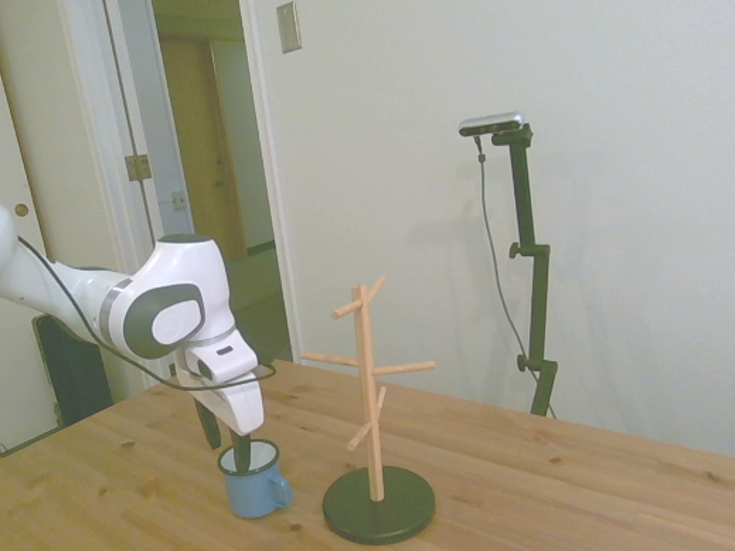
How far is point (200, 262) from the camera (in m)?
0.692
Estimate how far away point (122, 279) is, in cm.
67.5
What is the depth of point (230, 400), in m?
0.703
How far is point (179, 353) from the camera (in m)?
0.742
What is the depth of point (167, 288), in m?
0.654
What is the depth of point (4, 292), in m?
0.609
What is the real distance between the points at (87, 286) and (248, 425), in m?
0.265
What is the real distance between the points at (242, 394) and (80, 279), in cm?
24.7
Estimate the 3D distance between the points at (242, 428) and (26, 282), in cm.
31.0
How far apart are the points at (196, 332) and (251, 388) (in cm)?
10.4
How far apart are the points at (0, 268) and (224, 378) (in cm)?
29.0
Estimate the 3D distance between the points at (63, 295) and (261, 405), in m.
0.280
